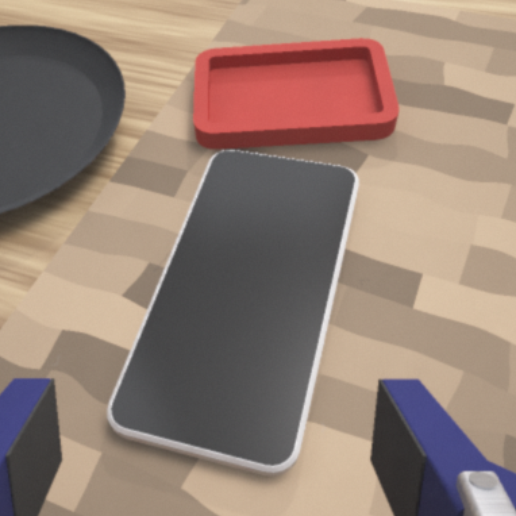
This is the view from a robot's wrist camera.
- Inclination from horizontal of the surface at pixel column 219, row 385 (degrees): 0
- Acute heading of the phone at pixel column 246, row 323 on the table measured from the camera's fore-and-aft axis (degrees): 16
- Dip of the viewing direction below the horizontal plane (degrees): 53
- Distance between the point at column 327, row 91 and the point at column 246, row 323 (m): 0.163
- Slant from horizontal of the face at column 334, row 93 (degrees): 0
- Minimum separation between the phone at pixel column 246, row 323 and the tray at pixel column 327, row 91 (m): 0.008
